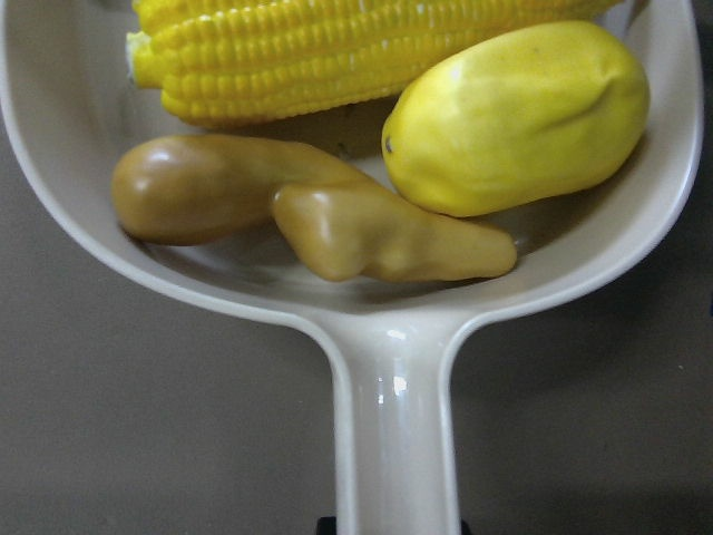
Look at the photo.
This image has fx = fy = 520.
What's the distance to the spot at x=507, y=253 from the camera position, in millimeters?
about 178 mm
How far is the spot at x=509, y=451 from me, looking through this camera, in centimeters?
about 22.2 cm
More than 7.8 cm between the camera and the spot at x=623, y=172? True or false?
true
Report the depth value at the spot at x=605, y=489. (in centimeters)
about 22.7 cm
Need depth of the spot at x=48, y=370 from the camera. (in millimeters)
about 201 mm
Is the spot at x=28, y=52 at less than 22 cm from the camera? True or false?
true
